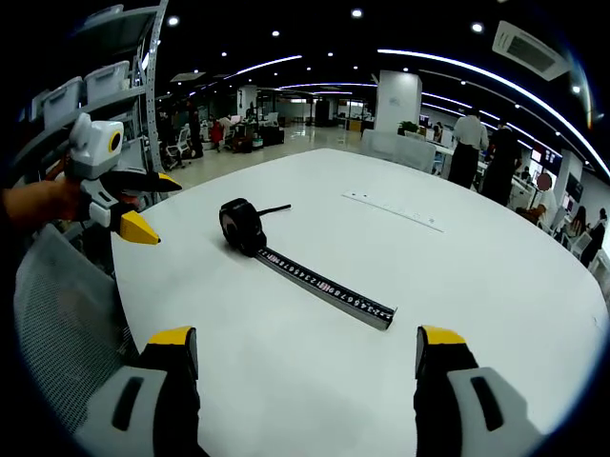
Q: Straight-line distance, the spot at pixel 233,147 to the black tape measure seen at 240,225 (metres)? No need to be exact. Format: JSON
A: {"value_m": 4.80}
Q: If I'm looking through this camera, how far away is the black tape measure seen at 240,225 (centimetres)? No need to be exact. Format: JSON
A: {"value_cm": 31}
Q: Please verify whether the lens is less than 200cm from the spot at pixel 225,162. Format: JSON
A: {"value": false}
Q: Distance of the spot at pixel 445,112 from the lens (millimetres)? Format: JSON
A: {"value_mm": 4527}
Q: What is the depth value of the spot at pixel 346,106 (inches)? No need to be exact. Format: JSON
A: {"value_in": 211}
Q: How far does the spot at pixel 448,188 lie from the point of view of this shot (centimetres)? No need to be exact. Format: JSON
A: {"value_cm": 73}
